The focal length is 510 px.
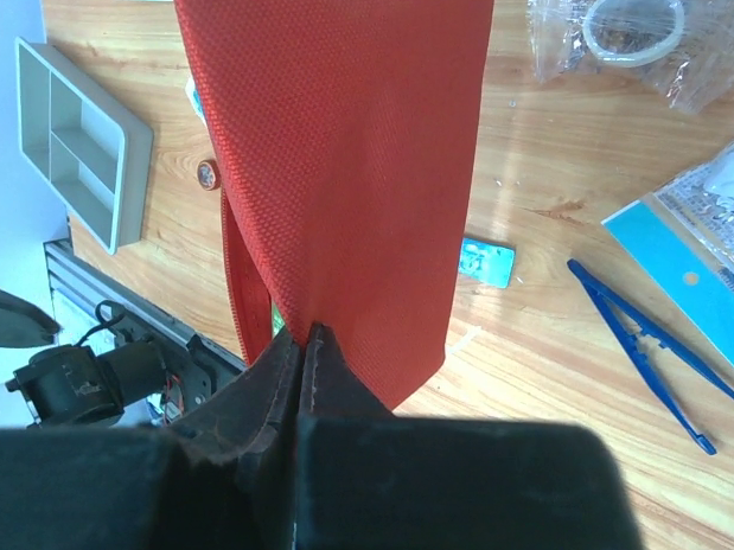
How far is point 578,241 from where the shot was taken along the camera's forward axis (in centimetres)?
26.4

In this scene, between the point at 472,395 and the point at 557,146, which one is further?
the point at 472,395

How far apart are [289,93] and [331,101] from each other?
0.50 inches

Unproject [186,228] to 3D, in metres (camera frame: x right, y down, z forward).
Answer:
(-0.173, -0.045, 0.472)

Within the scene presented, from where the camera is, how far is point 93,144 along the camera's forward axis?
0.53 metres

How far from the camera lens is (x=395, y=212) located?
0.511ft

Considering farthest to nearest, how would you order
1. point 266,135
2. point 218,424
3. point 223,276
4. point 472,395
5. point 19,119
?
point 19,119, point 223,276, point 472,395, point 266,135, point 218,424

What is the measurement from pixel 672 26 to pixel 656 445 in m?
0.19

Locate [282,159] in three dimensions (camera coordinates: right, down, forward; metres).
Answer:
(-0.019, -0.025, 0.110)

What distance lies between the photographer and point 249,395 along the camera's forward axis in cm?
8.9

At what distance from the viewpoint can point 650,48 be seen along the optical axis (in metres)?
0.21

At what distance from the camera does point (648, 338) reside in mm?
256

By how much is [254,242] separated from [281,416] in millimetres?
46

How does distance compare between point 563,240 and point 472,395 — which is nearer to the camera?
point 563,240

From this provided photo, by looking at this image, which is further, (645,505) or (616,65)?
(645,505)

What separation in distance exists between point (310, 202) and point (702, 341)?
211 mm

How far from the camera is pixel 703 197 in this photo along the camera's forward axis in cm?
21.9

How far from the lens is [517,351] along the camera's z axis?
0.982 ft

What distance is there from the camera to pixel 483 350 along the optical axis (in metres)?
0.31

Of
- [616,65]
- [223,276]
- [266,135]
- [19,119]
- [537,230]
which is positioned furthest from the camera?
[19,119]

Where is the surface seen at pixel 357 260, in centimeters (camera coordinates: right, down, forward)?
(-0.3, -0.4, 14.6)

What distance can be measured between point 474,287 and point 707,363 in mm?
114
